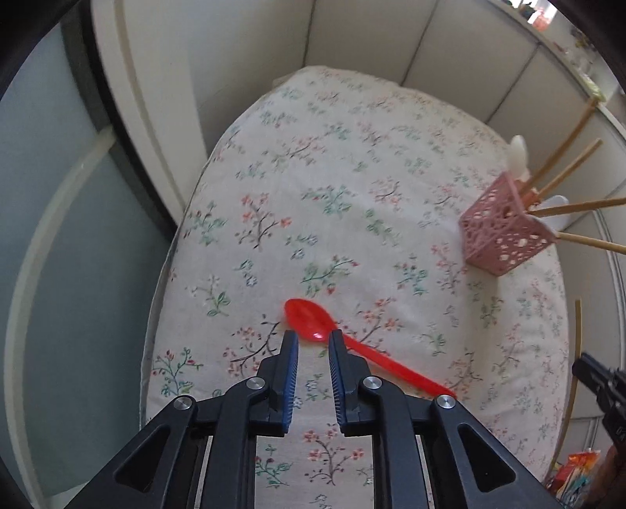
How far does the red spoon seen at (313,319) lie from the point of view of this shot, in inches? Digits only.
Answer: 7.6
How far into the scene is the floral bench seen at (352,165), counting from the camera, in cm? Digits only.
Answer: 26.8
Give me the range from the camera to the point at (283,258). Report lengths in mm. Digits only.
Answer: 209
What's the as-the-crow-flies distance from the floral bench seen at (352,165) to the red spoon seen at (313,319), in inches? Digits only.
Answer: 7.5
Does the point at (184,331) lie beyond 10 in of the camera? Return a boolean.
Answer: false
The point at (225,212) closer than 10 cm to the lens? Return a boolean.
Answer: false
